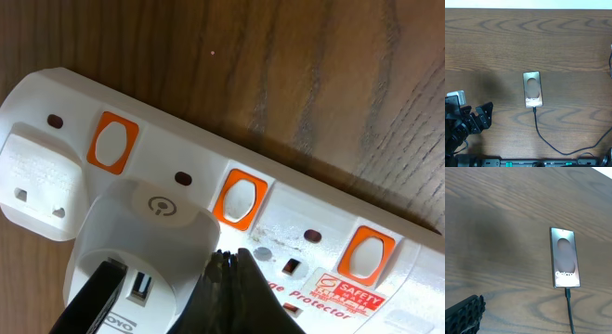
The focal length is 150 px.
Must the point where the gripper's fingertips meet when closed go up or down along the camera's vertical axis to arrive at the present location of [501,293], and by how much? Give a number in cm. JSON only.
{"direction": "down", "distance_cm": 5.2}

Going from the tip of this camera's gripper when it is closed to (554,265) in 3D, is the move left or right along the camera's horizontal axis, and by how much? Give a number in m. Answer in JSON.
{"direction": "right", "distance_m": 0.054}

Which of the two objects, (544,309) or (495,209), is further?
(495,209)

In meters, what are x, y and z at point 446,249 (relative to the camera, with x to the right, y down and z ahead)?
(-0.151, -0.002, 0.301)

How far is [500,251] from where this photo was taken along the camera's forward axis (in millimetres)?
338

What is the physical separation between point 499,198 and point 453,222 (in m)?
0.12

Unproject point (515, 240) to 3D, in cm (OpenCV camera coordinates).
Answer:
(-2.9, -2.3, 35.9)

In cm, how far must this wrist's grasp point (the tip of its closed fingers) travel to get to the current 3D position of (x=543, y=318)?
25.7

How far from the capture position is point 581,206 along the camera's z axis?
494mm

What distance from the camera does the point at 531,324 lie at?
311 millimetres

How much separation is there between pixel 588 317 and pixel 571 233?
23.2cm

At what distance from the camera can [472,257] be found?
31.3 cm

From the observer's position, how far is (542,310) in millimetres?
328

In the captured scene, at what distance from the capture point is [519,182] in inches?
16.68

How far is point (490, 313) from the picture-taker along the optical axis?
292mm

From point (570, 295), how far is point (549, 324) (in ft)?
0.28

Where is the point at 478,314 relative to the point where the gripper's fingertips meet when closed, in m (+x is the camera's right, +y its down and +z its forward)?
(-0.043, 0.006, 0.006)

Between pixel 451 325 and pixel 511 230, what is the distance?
0.993 ft

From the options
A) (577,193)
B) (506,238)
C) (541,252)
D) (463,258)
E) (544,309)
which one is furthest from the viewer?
(577,193)

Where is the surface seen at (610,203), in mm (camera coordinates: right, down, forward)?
(336, -193, 575)

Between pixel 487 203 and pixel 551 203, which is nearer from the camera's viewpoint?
pixel 487 203

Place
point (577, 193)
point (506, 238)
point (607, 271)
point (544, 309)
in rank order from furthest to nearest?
point (577, 193), point (607, 271), point (506, 238), point (544, 309)

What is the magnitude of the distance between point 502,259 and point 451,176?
0.21m

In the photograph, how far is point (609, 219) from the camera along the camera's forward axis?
53.3 centimetres

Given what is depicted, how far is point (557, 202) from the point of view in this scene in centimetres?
45.5

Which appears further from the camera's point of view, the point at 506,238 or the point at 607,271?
the point at 607,271

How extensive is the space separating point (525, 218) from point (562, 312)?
246mm
